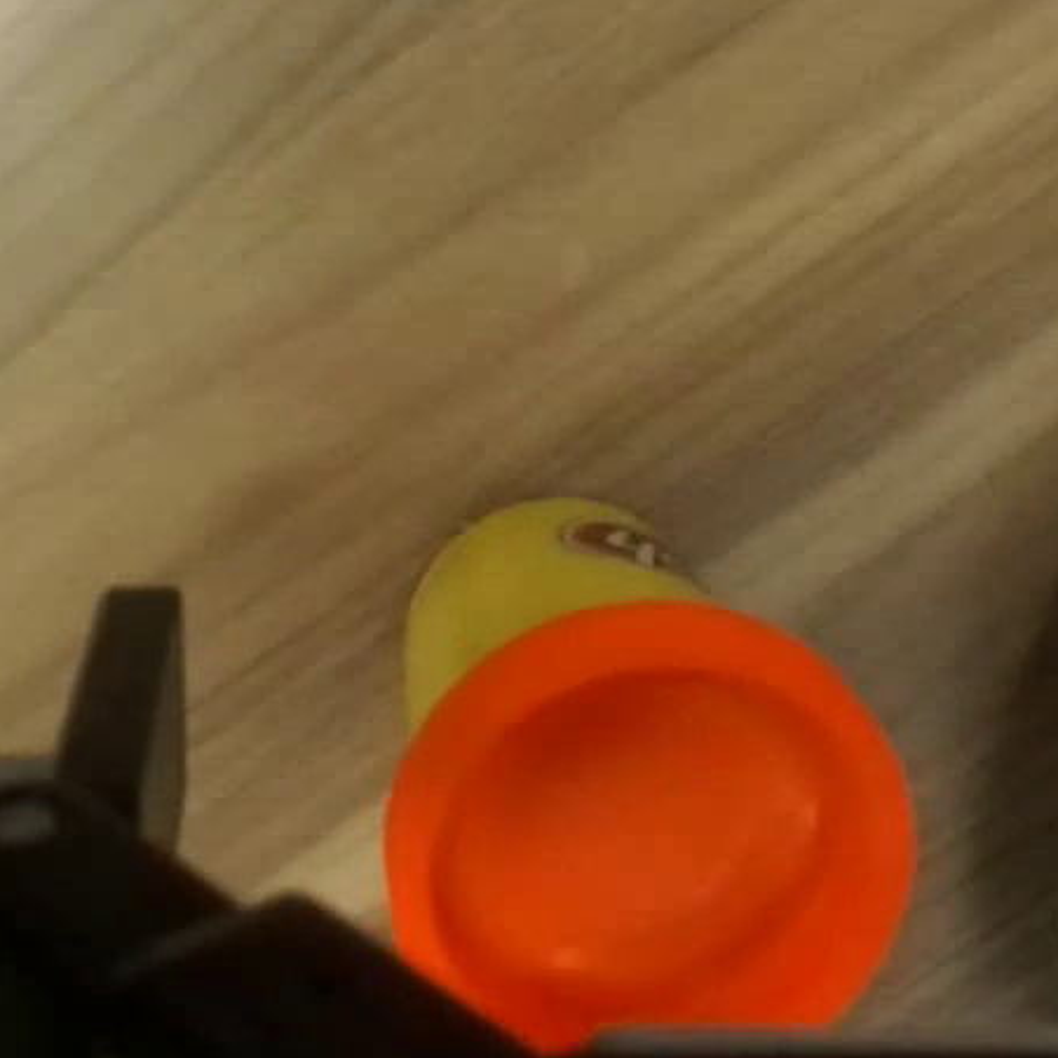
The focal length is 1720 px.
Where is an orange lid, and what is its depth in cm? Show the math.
Location: (643, 829)
Opposite edges: (385, 847), (906, 795)
Apparent size = √((906 − 385)² + (847 − 795)²) = 524 px
Physical size ≈ 5.0 cm
Depth = focal length × physical size / apparent size = 1720 × 5.0 / 524 = 16.4 cm
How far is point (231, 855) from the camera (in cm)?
22.3
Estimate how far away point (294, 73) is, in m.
0.194
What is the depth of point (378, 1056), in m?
0.086
